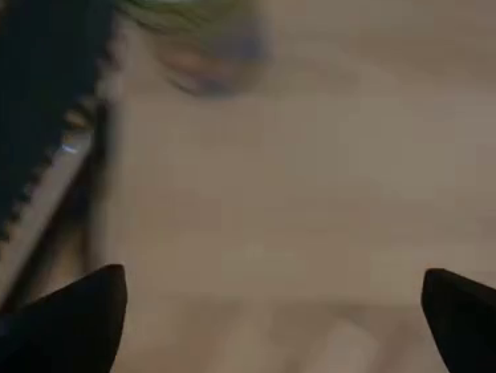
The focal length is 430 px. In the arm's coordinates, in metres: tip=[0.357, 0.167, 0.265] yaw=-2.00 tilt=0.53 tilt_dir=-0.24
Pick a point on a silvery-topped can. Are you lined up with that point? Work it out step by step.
Silvery-topped can: pixel (211, 61)
Spot straight below the gripper: (290, 289)
Error right in the picture ≈ -0.038 m
Error up in the picture ≈ 0.117 m
Picture right, in the arm's axes = (cos(yaw), sin(yaw)) = (cos(-2.00), sin(-2.00)) = (-0.416, -0.909)
Picture up, in the arm's axes = (-sin(yaw), cos(yaw)) = (0.909, -0.416)
Move = error right × picture right + error up × picture up = -0.038 × (-0.416, -0.909) + 0.117 × (0.909, -0.416) = (0.122, -0.014) m
New position = tip + move = (0.357, 0.167) + (0.122, -0.014) = (0.479, 0.153) m
Distance to move = √(0.122² + (-0.014)²) = 0.123 m
Lined up (within 0.02 m)? 0.123 ≥ 0.02, so no
